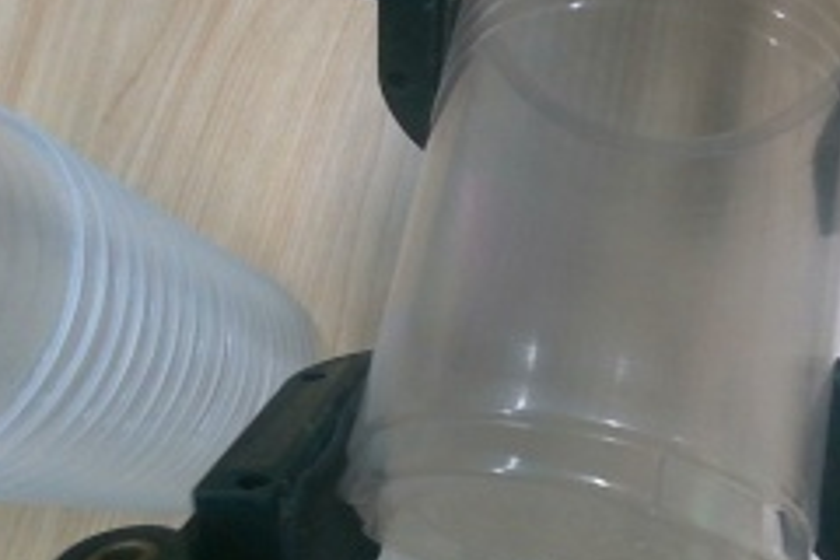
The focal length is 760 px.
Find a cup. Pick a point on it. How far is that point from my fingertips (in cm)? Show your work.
Where the fingertips would meet: at (590, 436), depth ≈ 11.4 cm
Cup: at (589, 439), depth ≈ 6.6 cm
Ahead = object depth - fingertip depth = 6.6 - 11.4 = -4.8 cm
Right of the fingertips ≈ -0.4 cm
Down from the fingertips ≈ -0.3 cm
Total distance = √(ahead² + right² + down²) = √((-4.8)² + (-0.4)² + (-0.3)²) = 4.8 cm
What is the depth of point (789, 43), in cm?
7.7
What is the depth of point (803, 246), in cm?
7.8
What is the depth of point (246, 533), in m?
0.069
